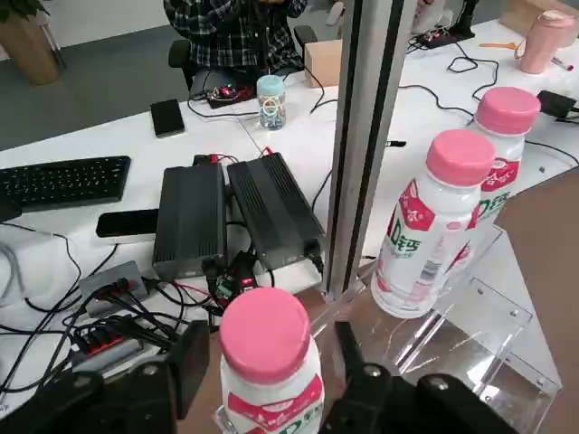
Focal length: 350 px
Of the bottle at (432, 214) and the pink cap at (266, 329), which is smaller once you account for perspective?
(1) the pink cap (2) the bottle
(1)

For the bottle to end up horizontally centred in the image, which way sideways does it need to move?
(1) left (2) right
(1)

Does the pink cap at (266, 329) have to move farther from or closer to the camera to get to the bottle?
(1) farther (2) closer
(1)

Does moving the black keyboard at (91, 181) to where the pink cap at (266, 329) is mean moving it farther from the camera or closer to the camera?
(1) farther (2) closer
(2)

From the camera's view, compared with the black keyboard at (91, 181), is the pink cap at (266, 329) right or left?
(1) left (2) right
(2)

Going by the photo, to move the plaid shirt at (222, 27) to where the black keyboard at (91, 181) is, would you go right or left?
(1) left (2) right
(1)

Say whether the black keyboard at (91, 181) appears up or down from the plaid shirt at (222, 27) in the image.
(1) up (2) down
(2)

